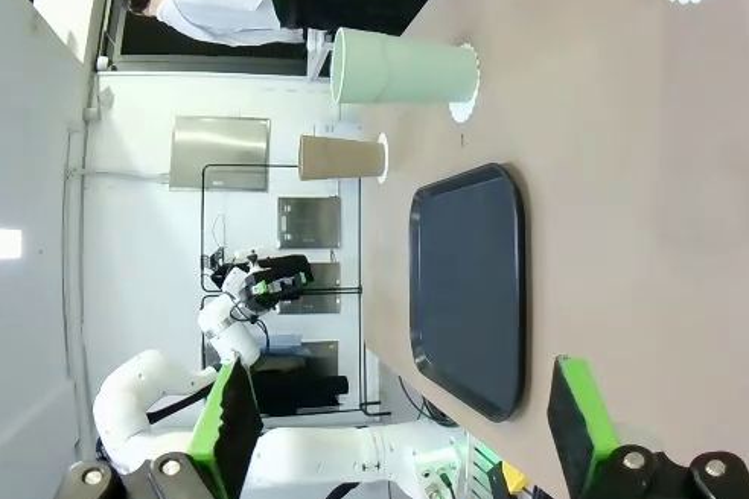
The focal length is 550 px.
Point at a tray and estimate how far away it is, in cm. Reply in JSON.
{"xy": [468, 285], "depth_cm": 63.0}
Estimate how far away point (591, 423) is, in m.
0.104
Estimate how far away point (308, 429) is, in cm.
97.6
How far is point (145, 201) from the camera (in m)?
4.057
